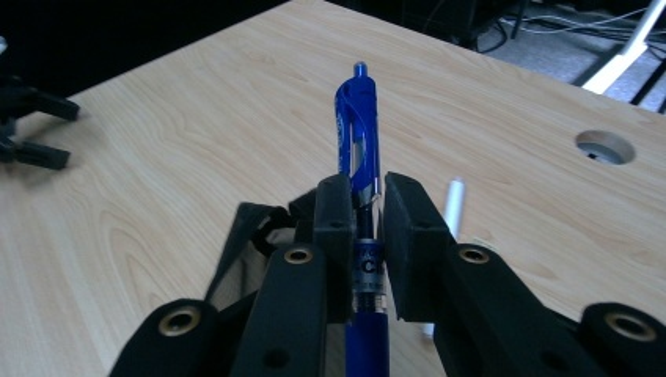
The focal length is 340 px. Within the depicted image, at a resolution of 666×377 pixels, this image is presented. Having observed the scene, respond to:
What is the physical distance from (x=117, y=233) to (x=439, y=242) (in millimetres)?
322

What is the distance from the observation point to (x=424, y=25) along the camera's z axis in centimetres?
154.0

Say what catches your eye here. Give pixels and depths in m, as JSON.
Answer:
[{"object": "blue pen", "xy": [358, 148], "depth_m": 0.109}]

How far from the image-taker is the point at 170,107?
17.19 inches

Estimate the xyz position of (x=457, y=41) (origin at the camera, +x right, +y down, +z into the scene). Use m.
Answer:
(0.565, -0.660, 1.532)

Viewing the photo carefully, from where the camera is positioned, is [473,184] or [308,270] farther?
[473,184]

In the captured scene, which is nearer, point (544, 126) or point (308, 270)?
point (308, 270)

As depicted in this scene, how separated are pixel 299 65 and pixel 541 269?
382 mm

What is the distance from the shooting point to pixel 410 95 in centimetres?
40.9

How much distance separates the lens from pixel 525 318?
54 mm

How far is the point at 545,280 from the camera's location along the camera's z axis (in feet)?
0.812

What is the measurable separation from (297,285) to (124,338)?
248 mm

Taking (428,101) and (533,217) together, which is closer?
(533,217)

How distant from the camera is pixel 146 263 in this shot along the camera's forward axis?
28.5 centimetres

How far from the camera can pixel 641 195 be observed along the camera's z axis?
288mm

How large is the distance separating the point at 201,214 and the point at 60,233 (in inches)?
5.26

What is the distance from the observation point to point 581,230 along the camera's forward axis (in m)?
0.272

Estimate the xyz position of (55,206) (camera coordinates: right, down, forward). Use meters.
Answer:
(-0.277, 0.019, 0.339)
